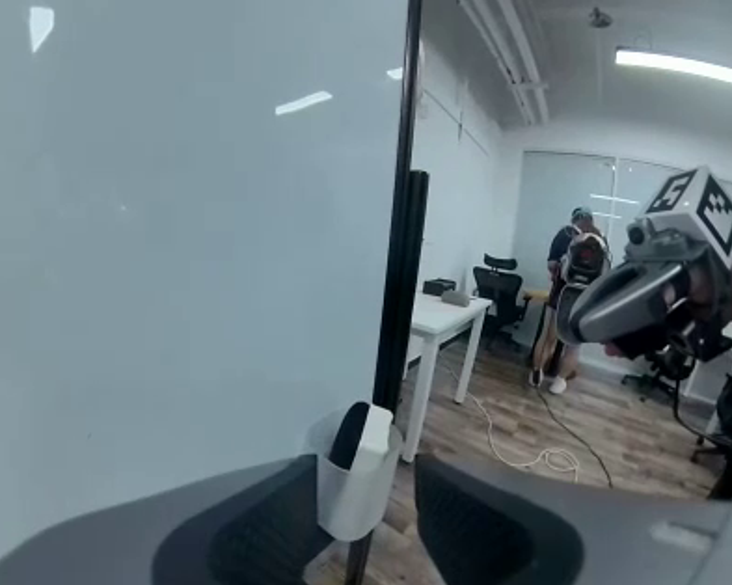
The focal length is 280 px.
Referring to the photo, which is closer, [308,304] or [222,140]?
[222,140]

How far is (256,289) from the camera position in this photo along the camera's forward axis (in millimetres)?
156

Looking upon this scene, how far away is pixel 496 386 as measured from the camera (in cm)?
211.7

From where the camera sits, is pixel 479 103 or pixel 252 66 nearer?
pixel 252 66

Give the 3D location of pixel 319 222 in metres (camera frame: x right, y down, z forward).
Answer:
(-0.031, -0.047, 0.185)

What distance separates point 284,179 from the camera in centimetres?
15.6

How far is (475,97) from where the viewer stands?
234.7cm

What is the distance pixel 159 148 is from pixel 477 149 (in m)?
3.001

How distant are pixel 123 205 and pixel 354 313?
0.178m

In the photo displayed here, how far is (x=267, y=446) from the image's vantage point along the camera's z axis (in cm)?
18.0

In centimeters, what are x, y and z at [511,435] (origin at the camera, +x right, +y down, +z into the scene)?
(93.6, 89.2, 155.2)

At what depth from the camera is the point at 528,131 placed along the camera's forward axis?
281.4 centimetres

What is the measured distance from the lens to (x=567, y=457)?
135.4cm

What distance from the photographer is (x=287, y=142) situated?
152 millimetres

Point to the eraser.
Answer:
[349,436]

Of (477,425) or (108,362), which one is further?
(477,425)

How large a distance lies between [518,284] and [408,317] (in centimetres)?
272.3

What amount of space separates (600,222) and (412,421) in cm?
301.5
